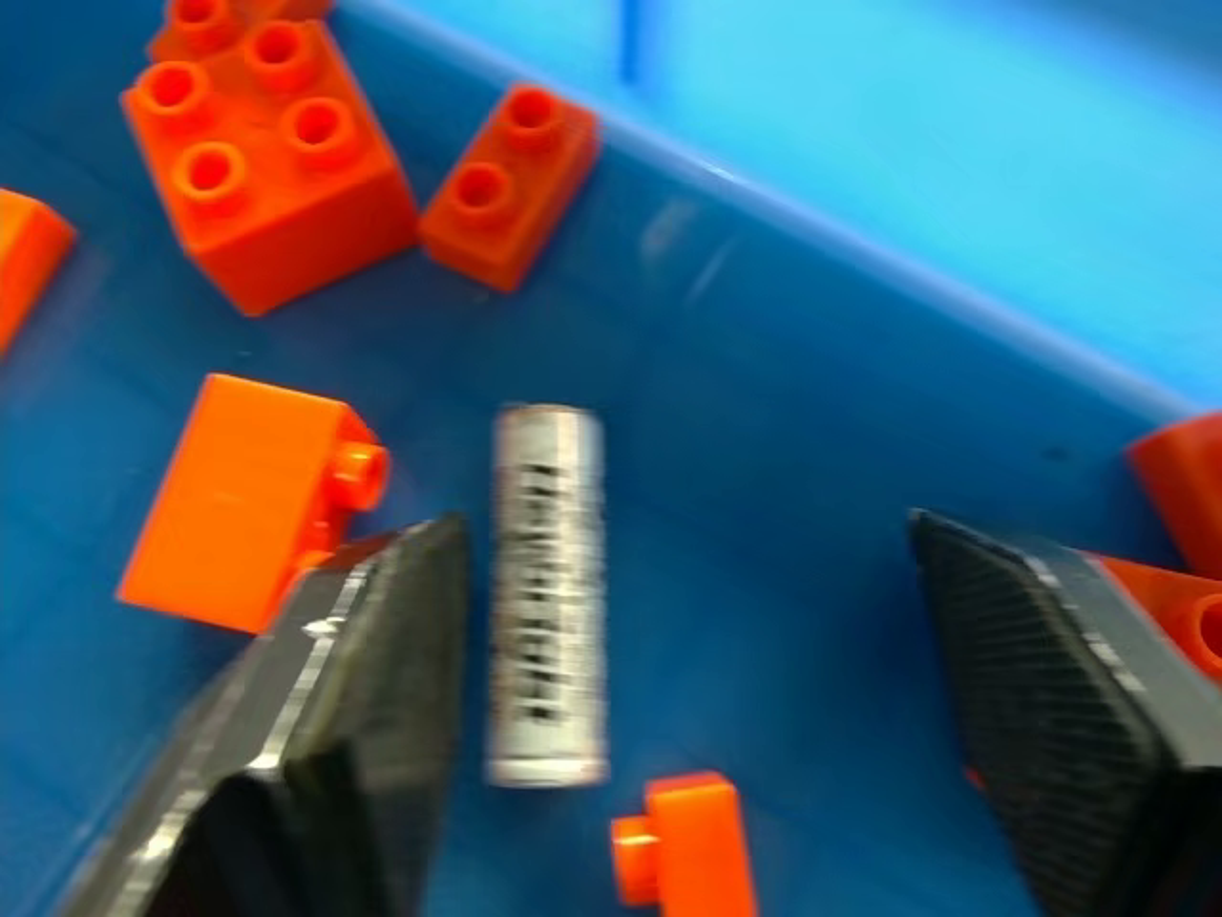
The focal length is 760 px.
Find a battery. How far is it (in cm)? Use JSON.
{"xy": [548, 711], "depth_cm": 9.4}
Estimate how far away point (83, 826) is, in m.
0.096
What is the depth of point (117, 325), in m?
0.117
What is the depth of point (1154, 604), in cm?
9.1
